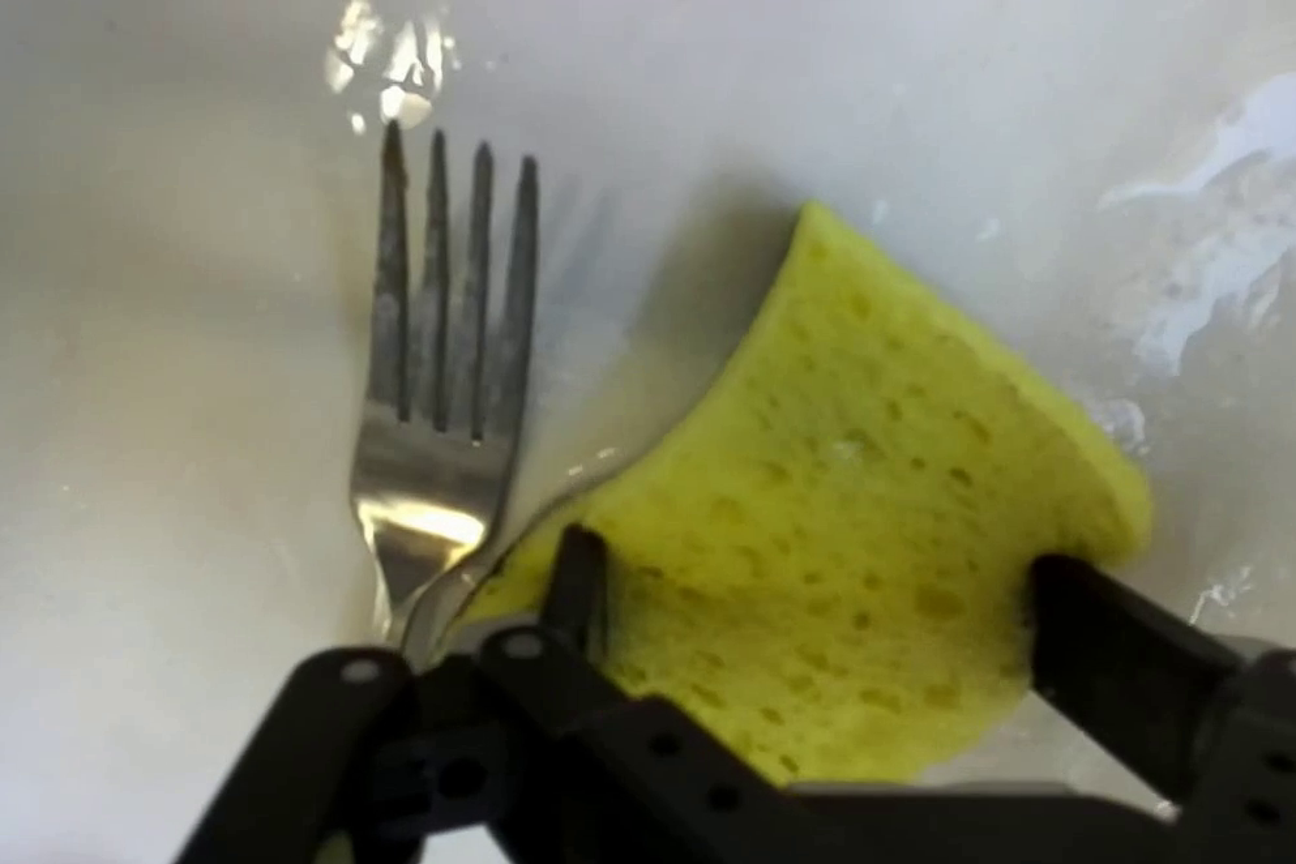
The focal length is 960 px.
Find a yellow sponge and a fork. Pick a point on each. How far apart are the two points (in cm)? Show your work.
Yellow sponge: pixel (829, 524), depth ≈ 14.9 cm
Fork: pixel (447, 363), depth ≈ 15.6 cm
Gap in the image plane ≈ 6.6 cm
Depth gap = 15.6 - 14.9 = 0.7 cm
Straight-line distance = √(gap in the image plane² + depth gap²) = √(6.6² + 0.7²) = 6.6 cm
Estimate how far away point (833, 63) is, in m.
0.14
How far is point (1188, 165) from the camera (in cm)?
14.1
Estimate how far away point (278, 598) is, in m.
0.17
